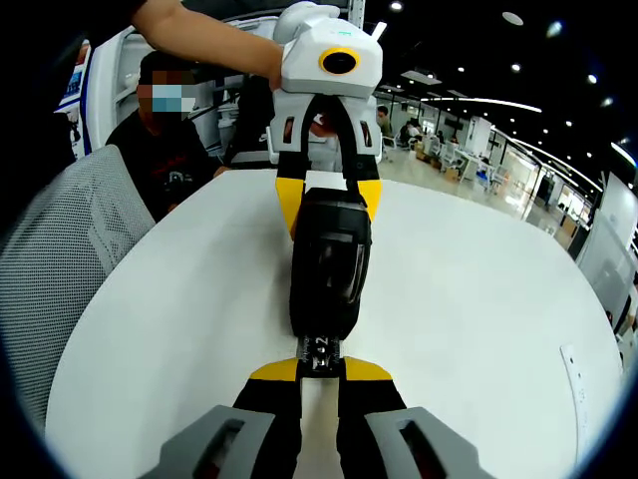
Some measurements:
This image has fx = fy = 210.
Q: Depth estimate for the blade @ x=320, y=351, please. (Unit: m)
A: 0.121 m.
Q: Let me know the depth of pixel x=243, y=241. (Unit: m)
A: 0.229 m.
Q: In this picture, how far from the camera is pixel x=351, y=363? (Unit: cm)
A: 9.6 cm.
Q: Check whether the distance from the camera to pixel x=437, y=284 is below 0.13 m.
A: No.
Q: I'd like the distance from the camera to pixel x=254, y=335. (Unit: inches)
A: 5.5 in.
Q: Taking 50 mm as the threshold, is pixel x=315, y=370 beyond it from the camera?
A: Yes.
